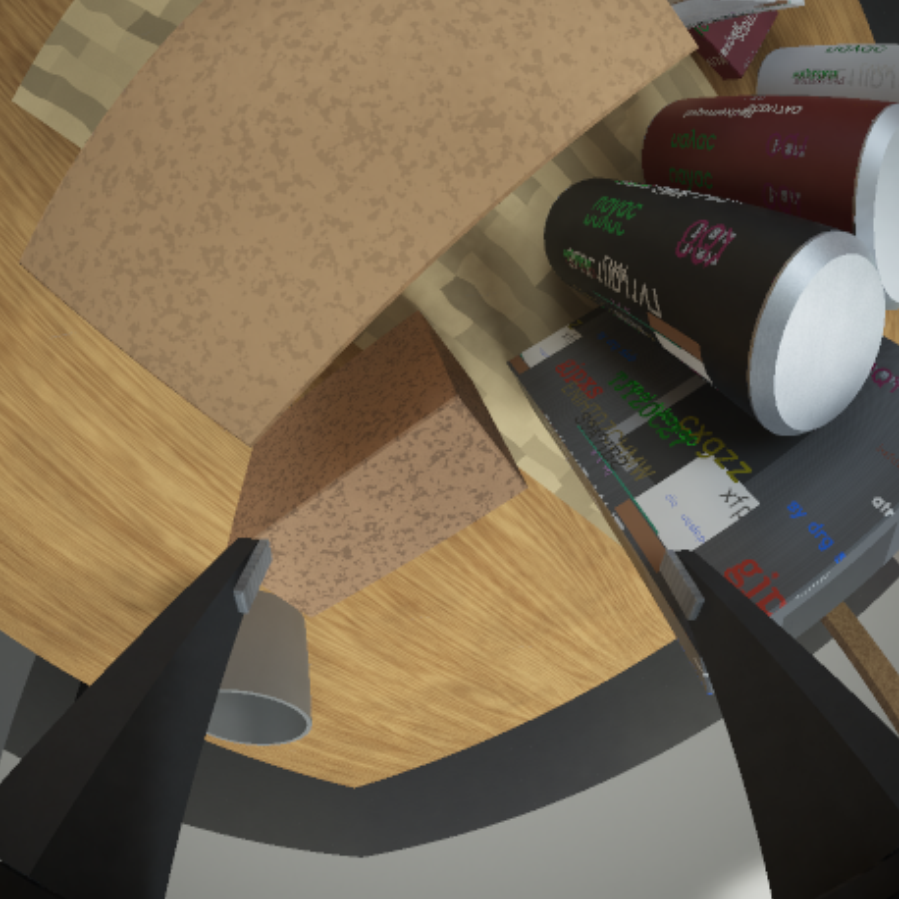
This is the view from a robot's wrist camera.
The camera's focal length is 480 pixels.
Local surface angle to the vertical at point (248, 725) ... 2 degrees
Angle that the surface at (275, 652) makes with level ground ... 87 degrees
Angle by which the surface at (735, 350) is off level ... 90 degrees
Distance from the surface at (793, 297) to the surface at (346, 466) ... 12.5 cm
